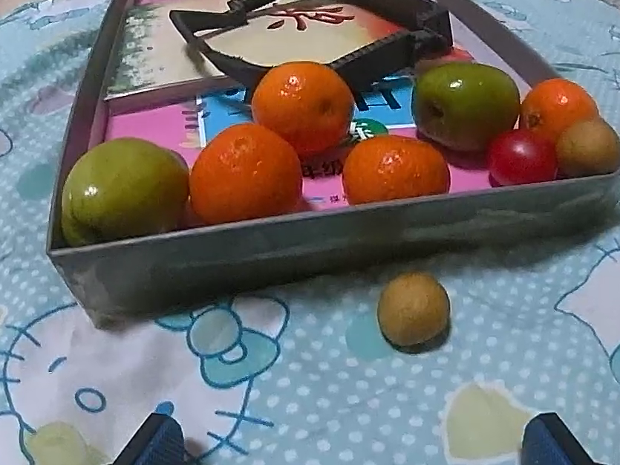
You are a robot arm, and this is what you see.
To put the small brown fruit at (x=412, y=305) where the tray at (x=144, y=88) is, should it go right or left in the photo?
=> left
From the camera's view, compared with the small brown fruit at (x=412, y=305), is the red tomato at (x=519, y=154) right or left?
=> right
Which way does the small brown fruit at (x=412, y=305) have to go in the picture to reach the tray at (x=144, y=88)? Up or down?
=> up
Given the small brown fruit at (x=412, y=305), is the red tomato at (x=519, y=154) down or up from it in the picture?
=> up
For grasp planning: is the width of the small brown fruit at (x=412, y=305) more than 2 in?
=> no
